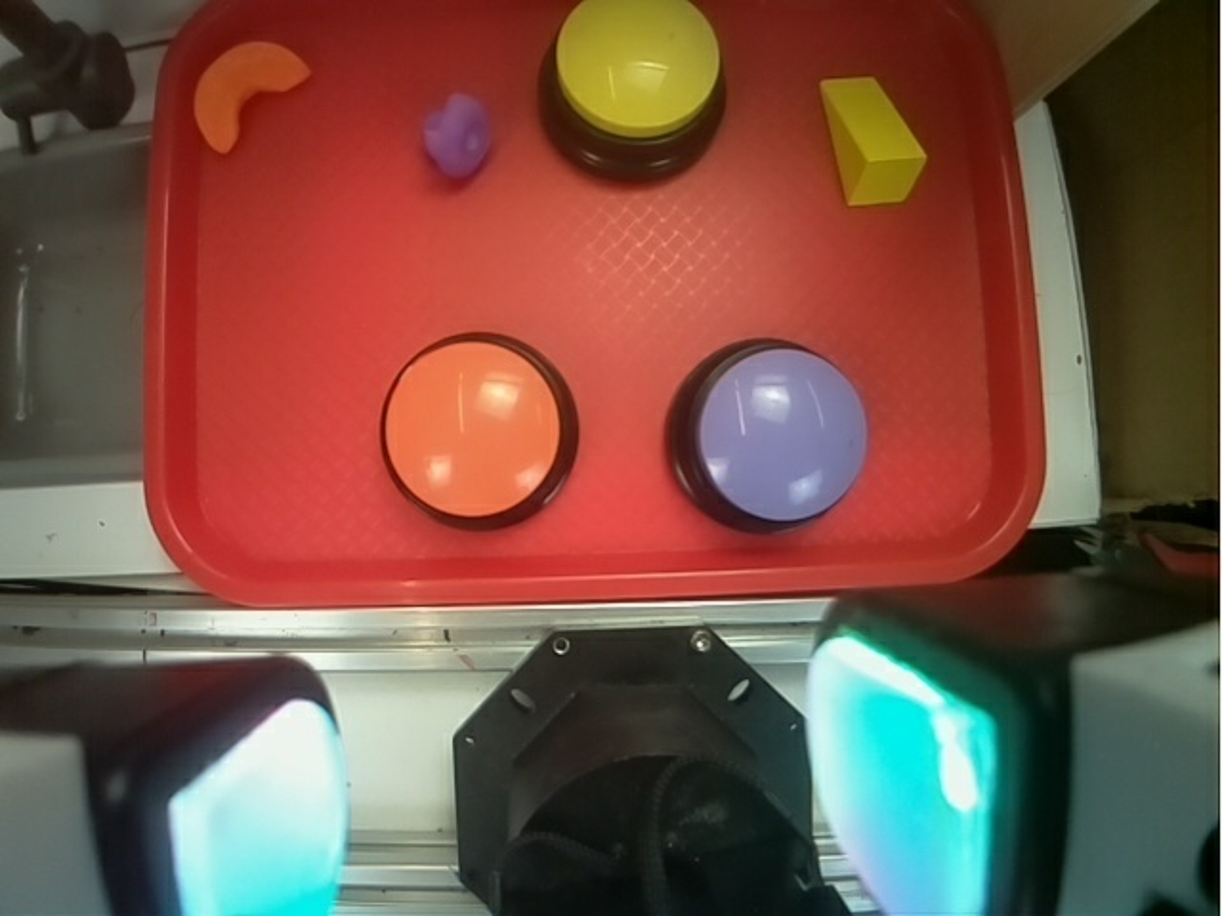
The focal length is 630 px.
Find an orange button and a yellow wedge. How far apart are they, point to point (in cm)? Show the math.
Orange button: at (476, 426), depth ≈ 24.9 cm
Yellow wedge: at (875, 140), depth ≈ 27.2 cm
Offset in the image plane ≈ 21.7 cm
Depth offset = 27.2 - 24.9 = 2.3 cm
Distance = √(offset in the image plane² + depth offset²) = √(21.7² + 2.3²) = 21.8 cm
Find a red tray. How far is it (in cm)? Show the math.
Pixel: (304, 380)
Edge pixels: (147, 303), (1032, 303)
Apparent size = 1032 - 147 = 885 px
Real size ≈ 40.3 cm
Distance = focal length × real size / apparent size = 630 × 40.3 / 885 = 28.7 cm
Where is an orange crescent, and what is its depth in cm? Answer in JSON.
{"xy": [247, 90], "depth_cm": 28.1}
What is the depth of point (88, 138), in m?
0.29
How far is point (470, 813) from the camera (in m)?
0.26
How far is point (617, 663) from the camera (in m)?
0.26
